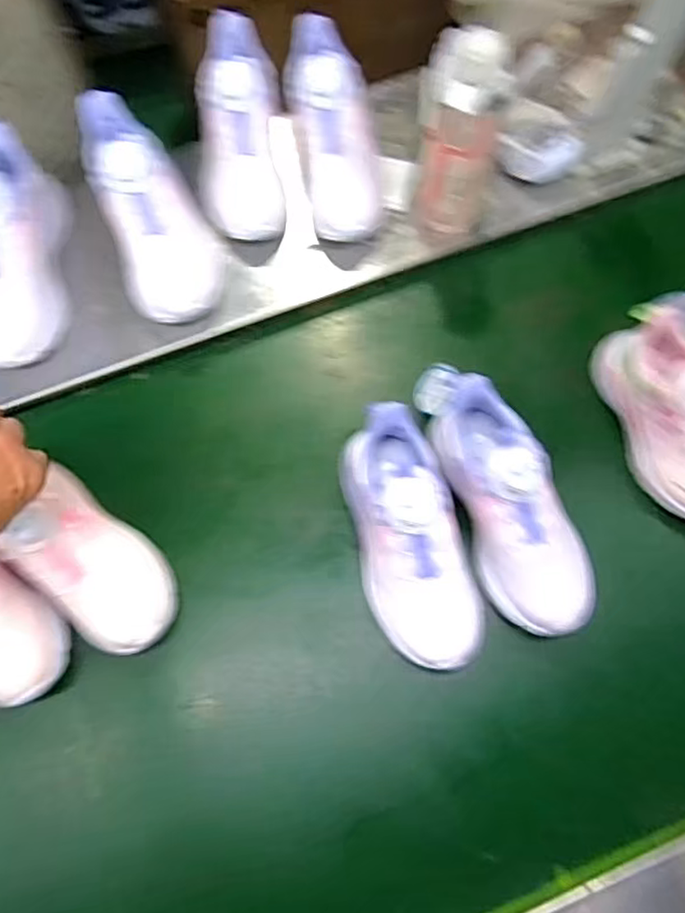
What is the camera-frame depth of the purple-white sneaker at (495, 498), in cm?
56.1
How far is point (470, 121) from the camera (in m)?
0.591
